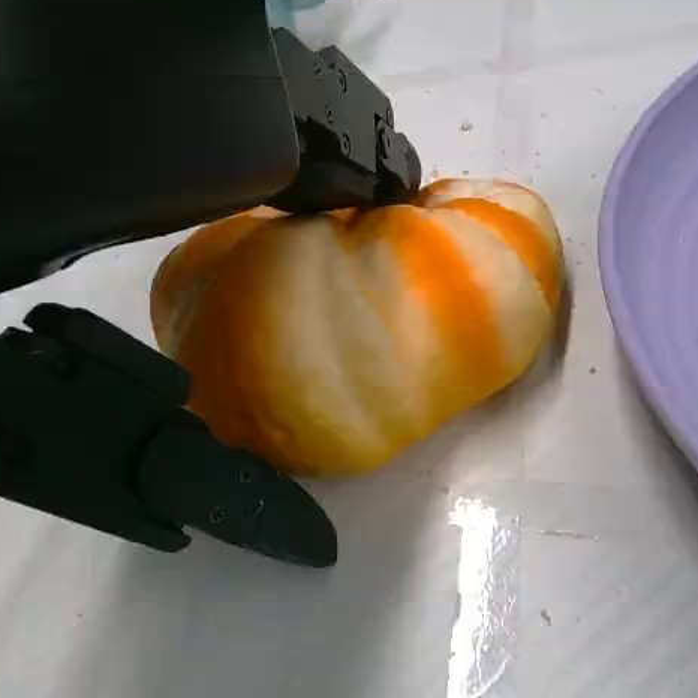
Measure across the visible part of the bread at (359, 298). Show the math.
Actual size ≈ 5.7 cm
Edges: (345, 209), (387, 462)
Apparent size = sqrt((387 - 345)^2 + (462 - 209)^2) = 256 px
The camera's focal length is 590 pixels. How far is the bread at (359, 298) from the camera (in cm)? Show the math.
Distance = focal length * actual size / apparent size = 590 * 5.7 / 256 = 13.1 cm
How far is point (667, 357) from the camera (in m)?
0.126
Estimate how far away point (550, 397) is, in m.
0.141
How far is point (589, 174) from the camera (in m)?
0.182
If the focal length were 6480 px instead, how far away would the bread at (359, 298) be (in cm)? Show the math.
Distance = focal length * actual size / apparent size = 6480 * 5.7 / 256 = 144.3 cm
